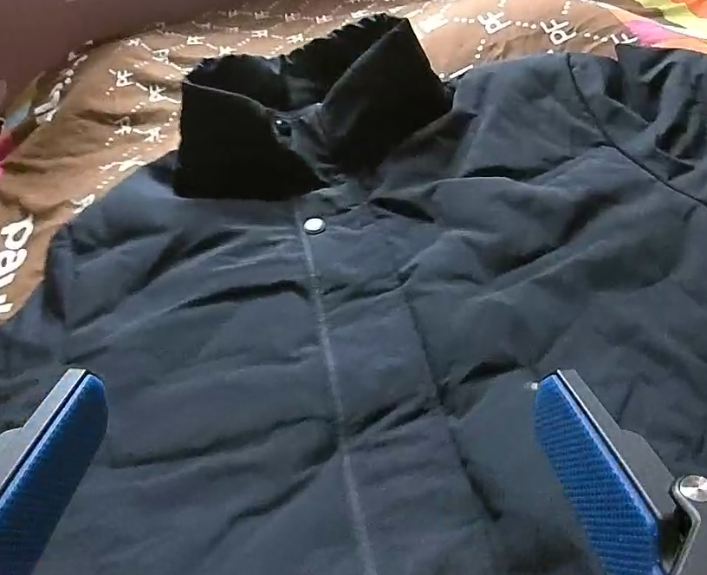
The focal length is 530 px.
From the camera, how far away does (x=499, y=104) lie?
390 millimetres

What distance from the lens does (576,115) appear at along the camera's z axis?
36.4cm

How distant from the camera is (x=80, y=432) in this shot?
0.10m

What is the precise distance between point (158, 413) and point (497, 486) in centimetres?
20.0

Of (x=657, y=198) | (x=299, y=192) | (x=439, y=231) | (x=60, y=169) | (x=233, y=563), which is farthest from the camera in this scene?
(x=60, y=169)

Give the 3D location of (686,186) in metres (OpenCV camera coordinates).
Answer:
(0.218, -0.058, 0.292)

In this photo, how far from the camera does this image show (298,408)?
29.9cm

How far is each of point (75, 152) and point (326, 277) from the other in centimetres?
50.5

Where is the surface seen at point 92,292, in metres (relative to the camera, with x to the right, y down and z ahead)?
(-0.198, 0.008, 0.371)

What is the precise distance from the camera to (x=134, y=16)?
946 mm

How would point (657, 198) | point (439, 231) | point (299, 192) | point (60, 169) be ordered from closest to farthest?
1. point (657, 198)
2. point (439, 231)
3. point (299, 192)
4. point (60, 169)

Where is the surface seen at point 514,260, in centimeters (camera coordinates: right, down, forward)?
(10.2, -1.5, 32.7)

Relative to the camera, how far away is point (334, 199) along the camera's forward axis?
0.41m

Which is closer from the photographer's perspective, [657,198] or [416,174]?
[657,198]

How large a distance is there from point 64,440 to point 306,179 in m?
0.35

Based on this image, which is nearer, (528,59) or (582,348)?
(582,348)

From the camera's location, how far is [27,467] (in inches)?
2.97

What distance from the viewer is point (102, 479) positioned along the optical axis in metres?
0.28

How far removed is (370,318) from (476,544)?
0.518 ft

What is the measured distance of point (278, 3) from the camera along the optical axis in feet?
2.78

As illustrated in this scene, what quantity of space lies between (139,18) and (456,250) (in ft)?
3.16

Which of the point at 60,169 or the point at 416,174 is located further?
the point at 60,169

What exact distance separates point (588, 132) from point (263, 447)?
30.8cm
